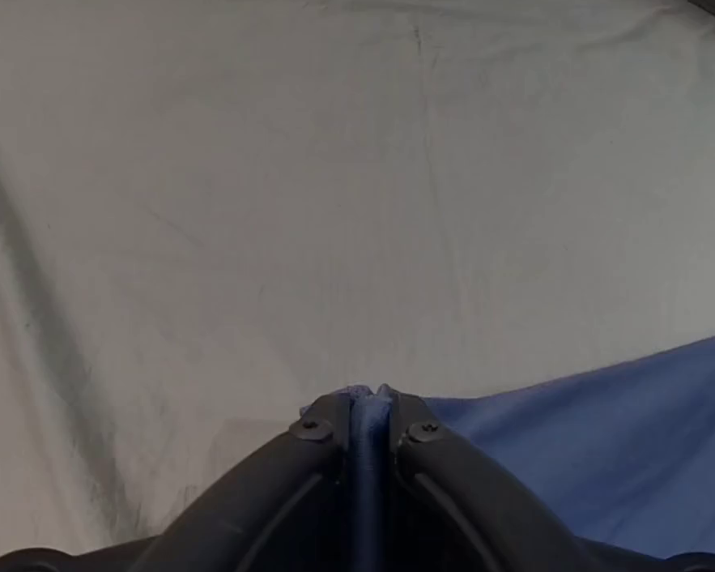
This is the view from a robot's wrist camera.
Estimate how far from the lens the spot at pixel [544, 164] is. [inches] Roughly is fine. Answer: 12 inches
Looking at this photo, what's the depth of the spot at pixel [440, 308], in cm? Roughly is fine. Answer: 23 centimeters
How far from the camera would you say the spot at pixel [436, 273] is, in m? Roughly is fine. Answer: 0.24 meters
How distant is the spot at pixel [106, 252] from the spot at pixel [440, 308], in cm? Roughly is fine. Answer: 18 centimeters
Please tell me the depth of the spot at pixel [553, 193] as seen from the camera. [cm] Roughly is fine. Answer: 29 centimeters
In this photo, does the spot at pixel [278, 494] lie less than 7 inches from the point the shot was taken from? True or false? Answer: true
